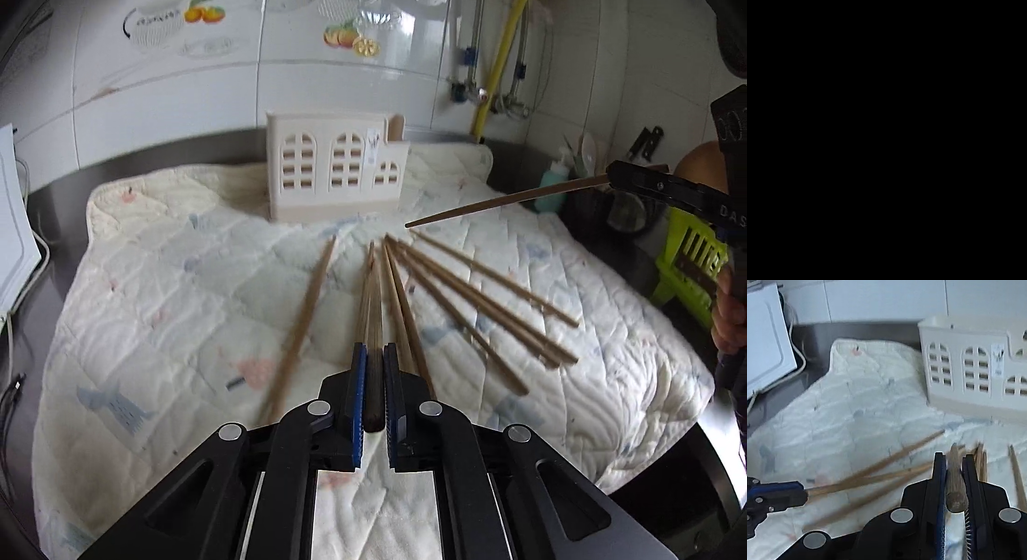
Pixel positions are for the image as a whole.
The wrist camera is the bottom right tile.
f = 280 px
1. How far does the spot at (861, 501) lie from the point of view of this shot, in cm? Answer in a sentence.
The estimated depth of the spot at (861, 501) from the camera is 33.4 centimeters.
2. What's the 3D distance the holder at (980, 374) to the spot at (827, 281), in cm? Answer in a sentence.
The segment joining the holder at (980, 374) and the spot at (827, 281) has a length of 47.4 centimeters.
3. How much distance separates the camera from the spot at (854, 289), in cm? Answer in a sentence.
Along the camera's viewing axis, the spot at (854, 289) is 60.2 centimeters out.
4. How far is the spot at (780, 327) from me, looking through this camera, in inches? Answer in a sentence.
The spot at (780, 327) lies at roughly 26.5 inches from the camera.
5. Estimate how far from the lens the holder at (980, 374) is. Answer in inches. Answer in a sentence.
The camera sees the holder at (980, 374) at a depth of 15.2 inches.
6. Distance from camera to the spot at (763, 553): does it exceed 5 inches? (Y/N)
Y.
